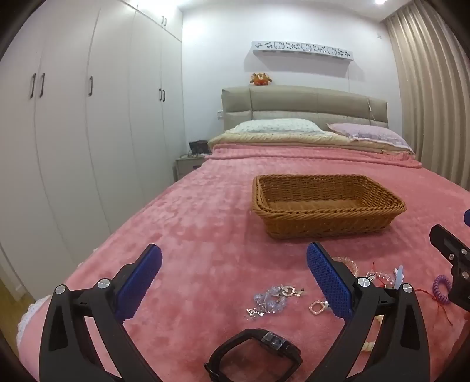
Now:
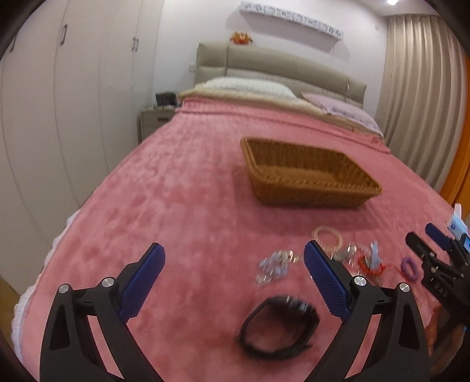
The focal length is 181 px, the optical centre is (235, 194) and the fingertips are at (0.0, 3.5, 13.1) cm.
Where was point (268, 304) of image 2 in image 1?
[252, 338]
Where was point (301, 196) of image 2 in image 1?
[313, 227]
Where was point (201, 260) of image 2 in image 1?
[198, 290]
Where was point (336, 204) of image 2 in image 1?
[355, 231]
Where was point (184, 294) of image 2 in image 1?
[173, 317]
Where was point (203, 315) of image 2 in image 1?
[185, 338]
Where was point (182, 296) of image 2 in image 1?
[171, 319]
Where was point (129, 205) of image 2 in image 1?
[146, 240]
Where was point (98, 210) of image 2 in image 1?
[119, 243]
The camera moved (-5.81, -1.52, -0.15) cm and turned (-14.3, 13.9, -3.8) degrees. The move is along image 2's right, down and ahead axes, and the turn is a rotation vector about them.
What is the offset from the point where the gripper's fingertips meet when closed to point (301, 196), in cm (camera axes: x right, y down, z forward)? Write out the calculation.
Same point in image 1: (313, 227)
Lens distortion: small
Without the rotation = (313, 227) rotated by (14.3, -13.9, 3.8) degrees = (263, 184)
Parallax in x = 263 − 301 = -38 px
Pixels from centre = 263 − 235 = 28 px
Depth = (focal length × move right − pixels from centre × move ahead) / parallax = (181 × (-5.81) − 28 × (-0.15)) / (-38) = (-1051.61 − (-4.2)) / (-38) = -1047.41 / (-38) = 27.6 cm
Right of the camera ≈ 10.6 cm
Down from the camera ≈ 0.3 cm
From the fingertips = (right, down, depth) − fingertips = (10.6, 0.3, 27.6) − (0.0, 3.5, 13.1) = (10.6, -3.2, 14.5) cm
Is that point where the fingertips would close? no
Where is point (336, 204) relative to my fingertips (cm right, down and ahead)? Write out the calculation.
Same point in image 1: (355, 231)
Lens distortion: too large to triangulate
Depth by eye ≈ 30.8 cm
Right of the camera ≈ 19.3 cm
Down from the camera ≈ 1.9 cm
From the fingertips = (right, down, depth) − fingertips = (19.3, 1.9, 30.8) − (0.0, 3.5, 13.1) = (19.3, -1.6, 17.7) cm
Is that point where the fingertips would close? no
